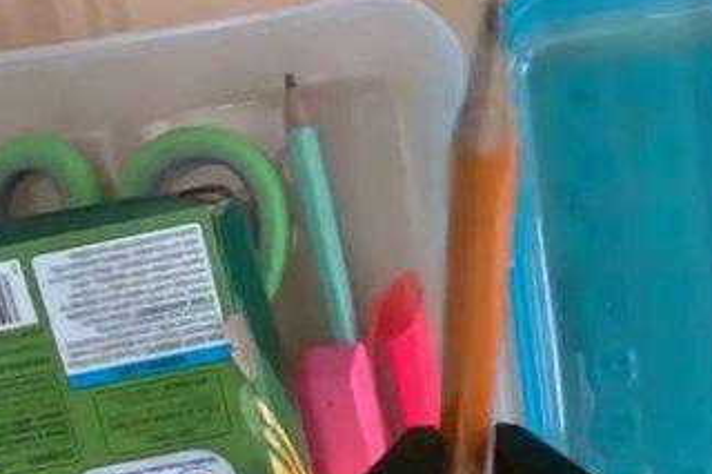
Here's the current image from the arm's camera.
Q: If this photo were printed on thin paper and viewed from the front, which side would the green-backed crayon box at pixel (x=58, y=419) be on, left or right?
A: left
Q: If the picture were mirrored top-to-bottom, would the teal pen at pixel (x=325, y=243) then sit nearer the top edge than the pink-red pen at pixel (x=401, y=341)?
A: no
